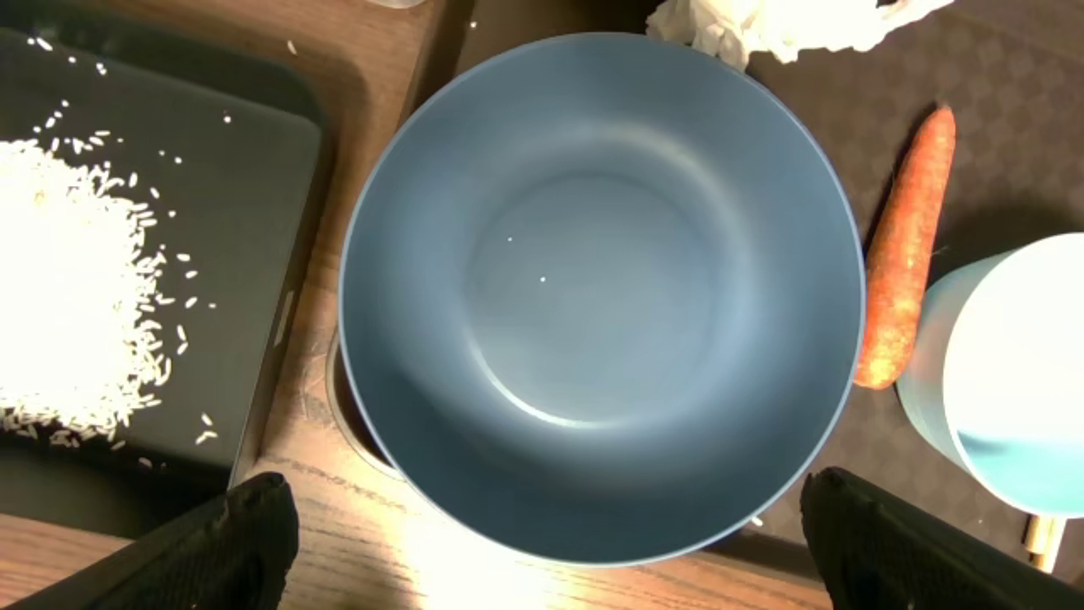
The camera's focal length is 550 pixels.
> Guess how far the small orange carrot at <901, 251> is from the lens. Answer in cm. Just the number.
24.4
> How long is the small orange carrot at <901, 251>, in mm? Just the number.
127
